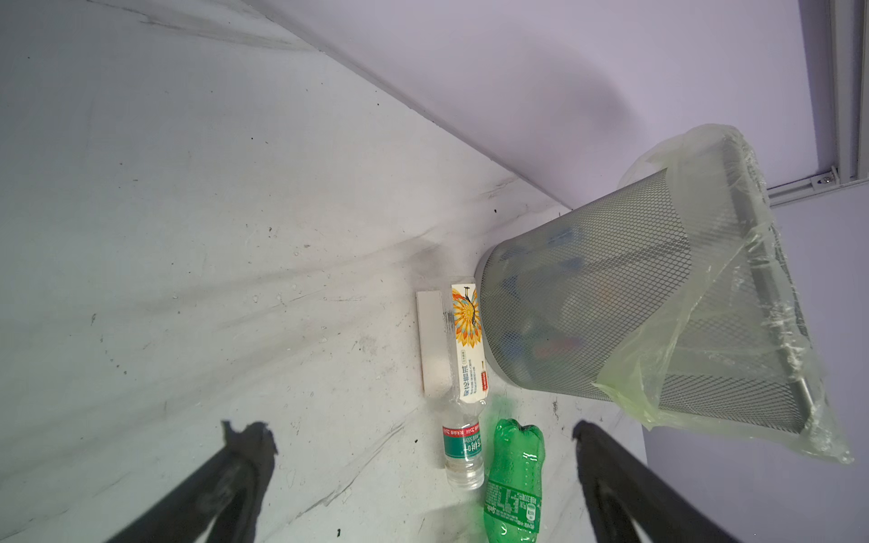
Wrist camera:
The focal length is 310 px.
From the green-white label near [514, 506], the jaws are off to the left as seen in the photo.
Along the image's vertical axis, the green-white label near [514, 506] is displaced from the sunflower label near [466, 306] in this direction: down.
Side of the gripper the sunflower-labelled bottle is on (as seen in the image): right
In image terms, to be aligned with the gripper, the sunflower label near [466, 306] must travel to the left.
